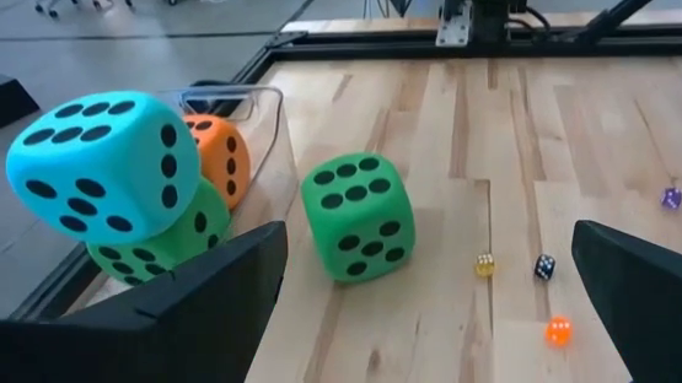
Distance from the claw tips to the orange-red die at pixel (219, 141) is estimated at 33.1 centimeters.
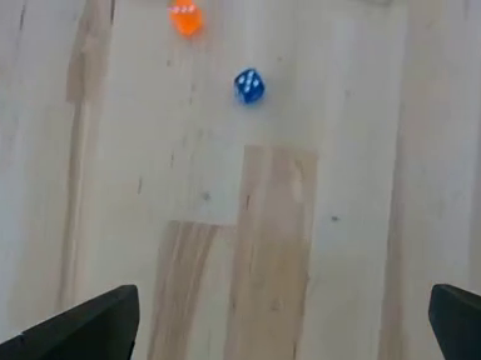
Distance from the claw tips to the orange die at pixel (187, 29) is estimated at 18.9 centimeters.
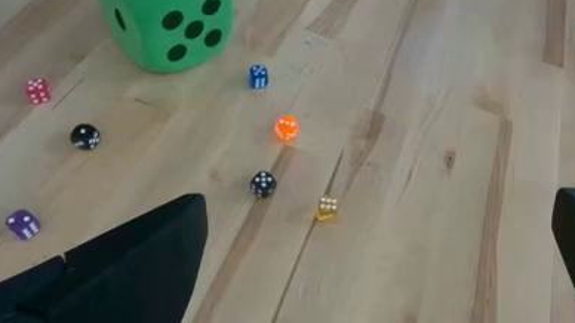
Distance from the claw tips to the orange die at pixel (286, 125) is estimated at 26.7 centimeters.
